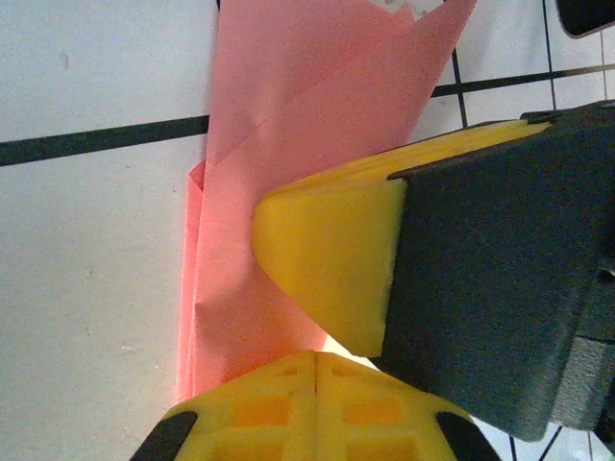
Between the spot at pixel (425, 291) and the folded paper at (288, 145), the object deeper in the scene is the folded paper at (288, 145).
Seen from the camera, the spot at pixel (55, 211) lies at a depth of 0.069 m.
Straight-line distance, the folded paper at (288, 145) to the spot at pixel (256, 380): 0.056 m.
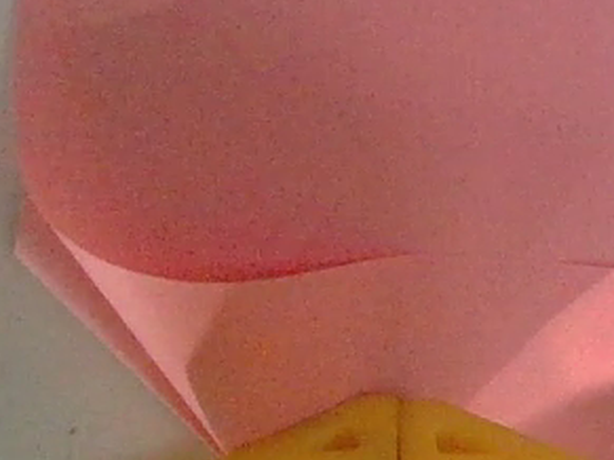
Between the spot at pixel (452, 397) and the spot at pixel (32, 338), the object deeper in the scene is the spot at pixel (452, 397).
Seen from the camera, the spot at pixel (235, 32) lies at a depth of 0.073 m.
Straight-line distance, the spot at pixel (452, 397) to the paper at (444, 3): 0.046 m.
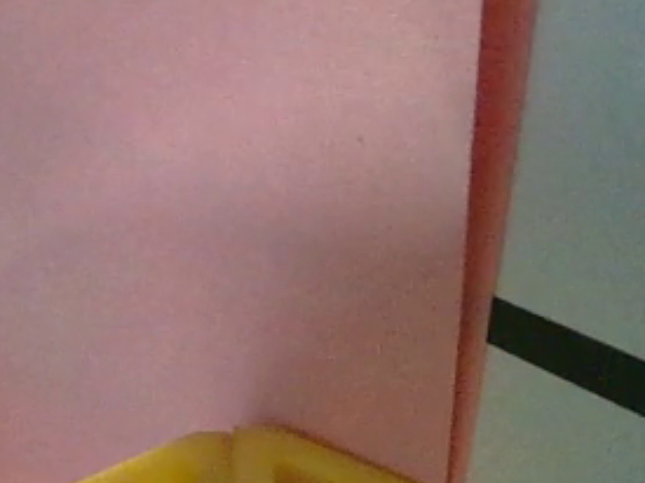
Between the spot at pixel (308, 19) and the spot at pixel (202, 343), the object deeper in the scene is the spot at pixel (202, 343).
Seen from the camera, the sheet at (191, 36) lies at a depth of 0.081 m.
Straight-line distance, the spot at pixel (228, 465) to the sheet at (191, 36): 0.038 m.
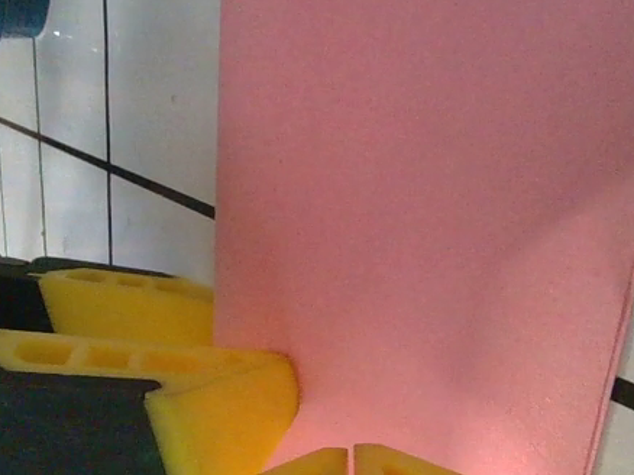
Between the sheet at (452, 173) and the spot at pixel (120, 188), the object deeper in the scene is the spot at pixel (120, 188).
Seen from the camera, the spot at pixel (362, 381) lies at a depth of 0.127 m.
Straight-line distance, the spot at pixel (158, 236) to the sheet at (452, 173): 0.130 m.
